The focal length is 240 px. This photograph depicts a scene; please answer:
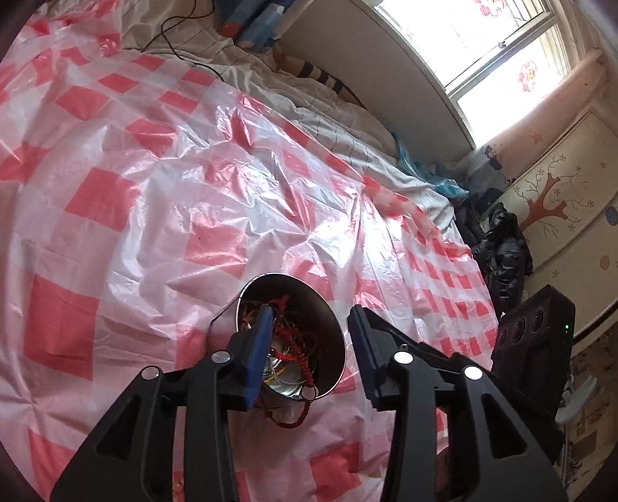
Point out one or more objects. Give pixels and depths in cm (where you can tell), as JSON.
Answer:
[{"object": "red-and-white checked plastic sheet", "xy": [133, 183], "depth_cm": 16.7}, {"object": "round steel tin", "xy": [328, 309], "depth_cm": 20.3}, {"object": "red braided cord", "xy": [299, 353]}]

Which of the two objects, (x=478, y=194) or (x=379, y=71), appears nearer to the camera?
(x=379, y=71)

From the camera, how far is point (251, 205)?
0.275 m

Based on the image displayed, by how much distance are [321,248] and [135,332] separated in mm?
245

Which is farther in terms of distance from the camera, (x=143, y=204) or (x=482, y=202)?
(x=482, y=202)

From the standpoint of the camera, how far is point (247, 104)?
381 millimetres

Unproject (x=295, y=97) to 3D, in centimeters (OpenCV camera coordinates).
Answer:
(-3.7, -41.8, 56.5)

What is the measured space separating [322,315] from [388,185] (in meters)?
0.537

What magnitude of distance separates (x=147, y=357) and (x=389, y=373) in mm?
139

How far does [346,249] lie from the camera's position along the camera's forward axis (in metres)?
0.346

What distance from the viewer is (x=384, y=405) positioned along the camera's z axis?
63mm

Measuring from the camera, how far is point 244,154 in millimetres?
320

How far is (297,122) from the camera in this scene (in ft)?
1.637

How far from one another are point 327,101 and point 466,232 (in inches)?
31.95

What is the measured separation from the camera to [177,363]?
130mm

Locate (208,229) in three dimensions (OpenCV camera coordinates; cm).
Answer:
(-9.3, -2.0, 21.1)

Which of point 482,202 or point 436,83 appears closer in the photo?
point 436,83

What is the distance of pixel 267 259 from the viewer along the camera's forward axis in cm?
24.7
